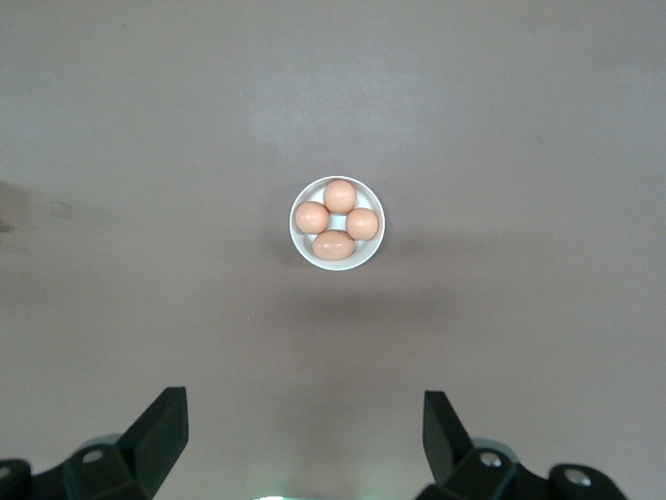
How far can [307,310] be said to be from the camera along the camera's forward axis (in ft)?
1.90

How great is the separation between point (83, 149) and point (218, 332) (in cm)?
31.4

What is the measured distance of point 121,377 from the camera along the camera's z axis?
0.61m

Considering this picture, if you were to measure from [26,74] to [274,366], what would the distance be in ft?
1.70

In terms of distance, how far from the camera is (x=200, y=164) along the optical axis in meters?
0.54

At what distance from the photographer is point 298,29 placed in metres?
0.50

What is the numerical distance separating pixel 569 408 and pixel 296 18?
2.189ft

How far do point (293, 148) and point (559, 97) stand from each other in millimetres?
345

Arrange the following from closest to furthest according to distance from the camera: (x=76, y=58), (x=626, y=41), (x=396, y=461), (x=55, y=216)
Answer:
1. (x=626, y=41)
2. (x=76, y=58)
3. (x=55, y=216)
4. (x=396, y=461)

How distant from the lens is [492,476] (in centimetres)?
9.8

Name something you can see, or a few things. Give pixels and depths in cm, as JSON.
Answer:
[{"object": "bowl", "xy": [337, 260], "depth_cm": 52.2}]

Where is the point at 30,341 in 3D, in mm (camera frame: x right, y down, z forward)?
(-465, 136, 607)

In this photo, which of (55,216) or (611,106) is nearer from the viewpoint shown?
(611,106)

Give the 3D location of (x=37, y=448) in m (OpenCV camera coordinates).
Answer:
(-0.483, 0.319, 0.648)

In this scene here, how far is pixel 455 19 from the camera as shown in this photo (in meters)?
0.49

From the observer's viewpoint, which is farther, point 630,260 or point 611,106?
point 630,260

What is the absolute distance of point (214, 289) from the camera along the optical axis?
57.9cm

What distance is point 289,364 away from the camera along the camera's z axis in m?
0.60
